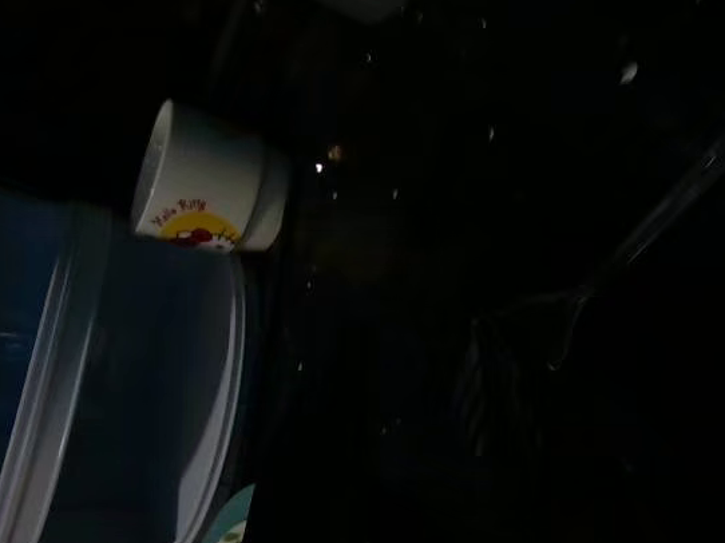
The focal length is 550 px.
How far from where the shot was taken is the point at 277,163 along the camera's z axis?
34.1cm

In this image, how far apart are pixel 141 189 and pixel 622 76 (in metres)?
0.30

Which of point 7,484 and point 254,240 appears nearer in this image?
point 7,484

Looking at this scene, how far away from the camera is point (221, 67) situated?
0.39 m

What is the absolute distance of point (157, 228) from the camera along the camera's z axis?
0.32m

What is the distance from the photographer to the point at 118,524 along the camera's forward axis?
340mm

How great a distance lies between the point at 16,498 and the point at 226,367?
116mm

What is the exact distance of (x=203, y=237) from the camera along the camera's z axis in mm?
329

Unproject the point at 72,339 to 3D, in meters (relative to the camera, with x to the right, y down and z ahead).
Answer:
(-0.146, 0.034, 0.280)

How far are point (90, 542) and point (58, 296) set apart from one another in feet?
0.49

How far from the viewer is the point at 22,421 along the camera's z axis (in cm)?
26.9

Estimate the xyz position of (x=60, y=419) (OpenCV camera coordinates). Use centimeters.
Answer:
(-14.8, 7.3, 27.4)

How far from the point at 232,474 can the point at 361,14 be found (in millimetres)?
263

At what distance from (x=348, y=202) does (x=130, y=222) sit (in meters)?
0.16

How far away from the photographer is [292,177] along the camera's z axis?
0.35 metres

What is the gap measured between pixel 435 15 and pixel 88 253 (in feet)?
0.72

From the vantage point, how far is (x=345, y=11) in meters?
0.29

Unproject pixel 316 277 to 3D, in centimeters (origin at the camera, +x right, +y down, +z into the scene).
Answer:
(-2.5, 0.3, 29.1)

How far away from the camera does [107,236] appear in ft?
1.06

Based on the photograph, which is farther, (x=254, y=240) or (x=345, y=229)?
(x=254, y=240)

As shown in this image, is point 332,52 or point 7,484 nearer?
point 7,484
